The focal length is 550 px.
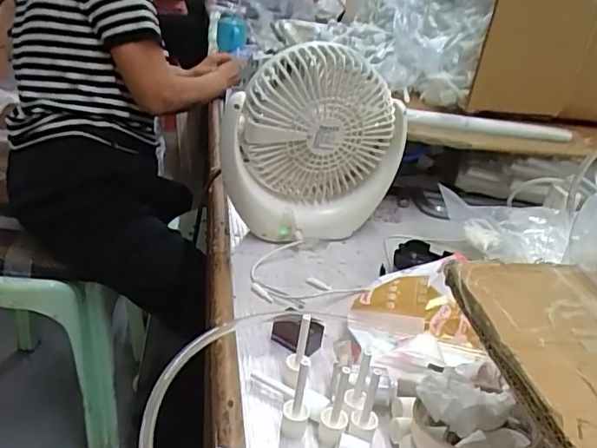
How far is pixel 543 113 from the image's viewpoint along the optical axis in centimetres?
82.6

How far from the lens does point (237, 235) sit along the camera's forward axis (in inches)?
25.06

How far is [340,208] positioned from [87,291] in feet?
1.941

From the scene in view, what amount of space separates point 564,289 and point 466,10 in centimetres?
56.1

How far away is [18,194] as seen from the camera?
984 millimetres

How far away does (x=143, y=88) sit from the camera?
93.3 cm

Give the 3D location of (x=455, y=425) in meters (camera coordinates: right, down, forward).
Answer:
(0.106, 0.136, 0.368)

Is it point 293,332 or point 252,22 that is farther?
point 252,22

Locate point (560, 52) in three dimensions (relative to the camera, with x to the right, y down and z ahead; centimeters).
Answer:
(37.0, -24.1, 77.1)

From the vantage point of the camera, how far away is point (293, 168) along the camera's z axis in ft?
1.954

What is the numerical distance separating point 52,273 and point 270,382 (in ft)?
2.261

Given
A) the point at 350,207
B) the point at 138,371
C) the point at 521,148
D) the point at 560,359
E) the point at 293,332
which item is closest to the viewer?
the point at 560,359

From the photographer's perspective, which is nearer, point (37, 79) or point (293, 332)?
point (293, 332)

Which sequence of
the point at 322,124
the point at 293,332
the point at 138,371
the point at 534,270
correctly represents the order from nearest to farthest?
the point at 534,270 → the point at 293,332 → the point at 322,124 → the point at 138,371

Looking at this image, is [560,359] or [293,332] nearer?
[560,359]

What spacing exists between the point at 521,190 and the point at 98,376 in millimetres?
864

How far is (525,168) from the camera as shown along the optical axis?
804 mm

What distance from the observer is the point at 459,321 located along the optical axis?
0.484 metres

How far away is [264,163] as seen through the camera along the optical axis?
0.599 metres

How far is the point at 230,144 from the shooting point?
0.584 m

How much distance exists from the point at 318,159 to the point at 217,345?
0.239 meters

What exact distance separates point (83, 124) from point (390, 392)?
0.706m

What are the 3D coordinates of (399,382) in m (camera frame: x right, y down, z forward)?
(0.079, 0.124, 0.430)
